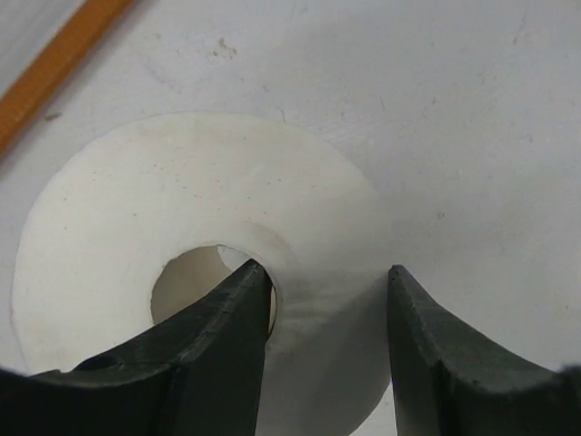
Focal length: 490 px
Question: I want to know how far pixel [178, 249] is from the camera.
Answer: Estimated at 0.138 m.

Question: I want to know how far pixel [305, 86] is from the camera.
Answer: Estimated at 0.332 m.

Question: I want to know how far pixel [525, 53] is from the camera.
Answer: Estimated at 0.317 m.

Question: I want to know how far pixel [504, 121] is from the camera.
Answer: Estimated at 0.320 m.

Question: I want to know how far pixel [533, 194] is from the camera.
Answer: Estimated at 0.319 m.

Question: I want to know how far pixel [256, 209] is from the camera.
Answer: Estimated at 0.138 m.

